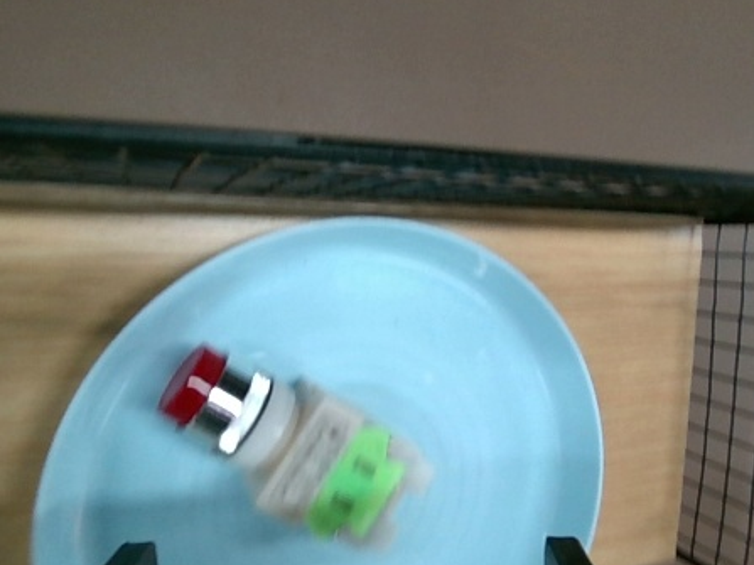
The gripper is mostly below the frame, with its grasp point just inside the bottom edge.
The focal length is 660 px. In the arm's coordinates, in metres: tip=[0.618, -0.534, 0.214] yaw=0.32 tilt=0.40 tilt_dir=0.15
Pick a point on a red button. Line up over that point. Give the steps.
Red button: pixel (287, 442)
Spot straight below the gripper: (315, 496)
Offset right in the picture: about -0.006 m
Offset up in the picture: about 0.016 m
Picture right, in the arm's axes = (cos(yaw), sin(yaw)) = (cos(0.32), sin(0.32)) = (0.949, 0.315)
Picture up, in the arm's axes = (-sin(yaw), cos(yaw)) = (-0.315, 0.949)
Move = offset right * picture right + offset up * picture up = -0.006 * (0.949, 0.315) + 0.016 * (-0.315, 0.949) = (-0.011, 0.013) m
New position = tip + move = (0.618, -0.534) + (-0.011, 0.013) = (0.607, -0.521) m
Length of the move = sqrt((-0.011)^2 + 0.013^2) = 0.017 m
Lined up before the move (within 0.02 m)? 0.017 < 0.02, so yes
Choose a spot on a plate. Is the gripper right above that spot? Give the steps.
Plate: pixel (501, 353)
Spot straight below the gripper: (315, 496)
Offset right in the picture: about 0.080 m
Offset up in the picture: about 0.030 m
Picture right, in the arm's axes = (cos(yaw), sin(yaw)) = (cos(0.32), sin(0.32)) = (0.949, 0.315)
Picture up, in the arm's axes = (-sin(yaw), cos(yaw)) = (-0.315, 0.949)
Move = offset right * picture right + offset up * picture up = 0.080 * (0.949, 0.315) + 0.030 * (-0.315, 0.949) = (0.066, 0.054) m
New position = tip + move = (0.618, -0.534) + (0.066, 0.054) = (0.684, -0.480) m
Length of the move = sqrt(0.066^2 + 0.054^2) = 0.085 m
Lined up (within 0.02 m)? 0.085 >= 0.02, so no
